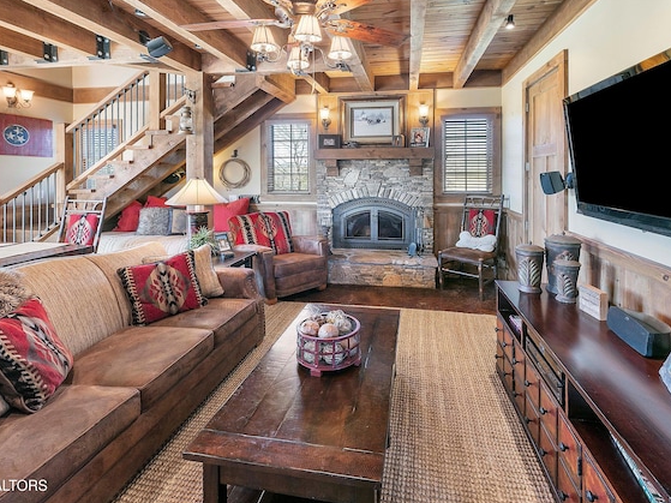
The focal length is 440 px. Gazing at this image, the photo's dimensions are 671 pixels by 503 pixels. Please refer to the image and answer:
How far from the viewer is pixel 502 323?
280cm

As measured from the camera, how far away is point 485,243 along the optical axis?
5580 mm

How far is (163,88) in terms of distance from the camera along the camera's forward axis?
5.86 metres

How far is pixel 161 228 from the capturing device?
5.97m

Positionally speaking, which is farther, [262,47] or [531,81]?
[531,81]

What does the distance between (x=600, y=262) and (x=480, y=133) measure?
12.0 feet

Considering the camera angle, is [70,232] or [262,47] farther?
[70,232]

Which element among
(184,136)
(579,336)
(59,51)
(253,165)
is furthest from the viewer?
(253,165)

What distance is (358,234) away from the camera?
6517mm

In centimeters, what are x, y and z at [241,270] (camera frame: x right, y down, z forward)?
(-74, 15, 348)

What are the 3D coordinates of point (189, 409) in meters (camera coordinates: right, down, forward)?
(-0.78, 0.85, 2.35)

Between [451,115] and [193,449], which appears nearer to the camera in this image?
[193,449]

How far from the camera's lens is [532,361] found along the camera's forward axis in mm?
2142

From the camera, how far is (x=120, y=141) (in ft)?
23.3

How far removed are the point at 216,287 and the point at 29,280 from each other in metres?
1.30

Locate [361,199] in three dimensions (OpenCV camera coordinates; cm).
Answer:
(38, -74, 639)

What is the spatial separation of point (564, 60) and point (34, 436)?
394cm

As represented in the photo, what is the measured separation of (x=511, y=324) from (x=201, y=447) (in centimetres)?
185

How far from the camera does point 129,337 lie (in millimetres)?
2443

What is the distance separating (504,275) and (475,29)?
311 cm

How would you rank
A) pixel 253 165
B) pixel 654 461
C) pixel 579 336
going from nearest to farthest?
pixel 654 461, pixel 579 336, pixel 253 165

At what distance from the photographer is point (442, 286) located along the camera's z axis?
554 cm

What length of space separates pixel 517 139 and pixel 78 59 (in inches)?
185
